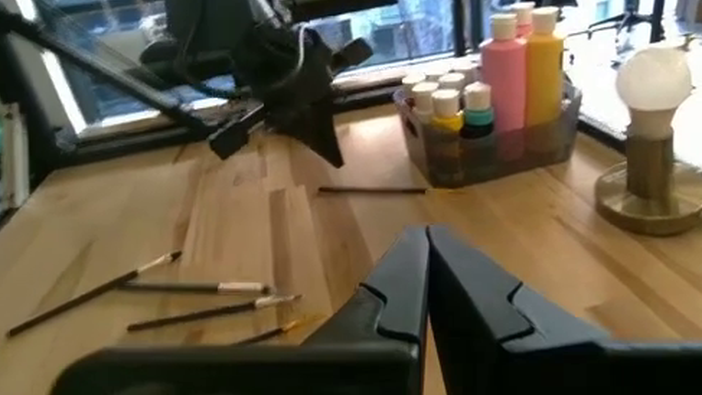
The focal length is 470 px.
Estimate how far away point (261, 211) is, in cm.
52.1
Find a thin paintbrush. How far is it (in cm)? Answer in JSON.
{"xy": [166, 260], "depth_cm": 45.6}
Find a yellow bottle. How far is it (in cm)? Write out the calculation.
Location: (544, 41)
Edge pixels: (543, 123), (545, 8)
Span in the image = √((545 - 543)² + (123 - 8)²) = 115 px
Actual span ≈ 12.6 cm
Distance from the camera = focal length × actual span / span in the image = 470 × 12.6 / 115 = 51.5 cm
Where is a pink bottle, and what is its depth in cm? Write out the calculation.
Location: (505, 46)
Edge pixels: (503, 15), (503, 156)
Span in the image = 156 - 15 = 141 px
Actual span ≈ 15.1 cm
Distance from the camera = focal length × actual span / span in the image = 470 × 15.1 / 141 = 50.3 cm
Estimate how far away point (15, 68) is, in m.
0.62
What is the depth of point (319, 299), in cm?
38.7
